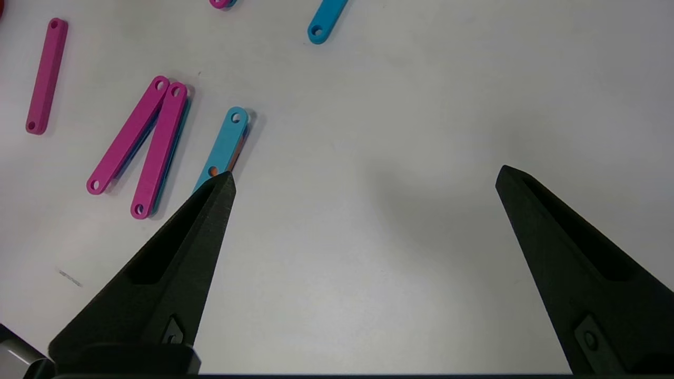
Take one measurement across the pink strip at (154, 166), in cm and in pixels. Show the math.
Real size ≈ 12.9 cm
Edge pixels: (139, 218), (180, 83)
Size in the image = √((180 - 139)² + (218 - 83)²) = 141 px
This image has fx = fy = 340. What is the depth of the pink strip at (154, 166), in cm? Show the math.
Distance from the camera = focal length × real size / size in the image = 340 × 12.9 / 141 = 31.1 cm
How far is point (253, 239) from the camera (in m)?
0.288
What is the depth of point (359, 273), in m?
0.264
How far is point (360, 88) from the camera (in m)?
0.286
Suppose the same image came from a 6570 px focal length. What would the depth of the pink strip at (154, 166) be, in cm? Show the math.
Distance from the camera = focal length × real size / size in the image = 6570 × 12.9 / 141 = 601.1 cm
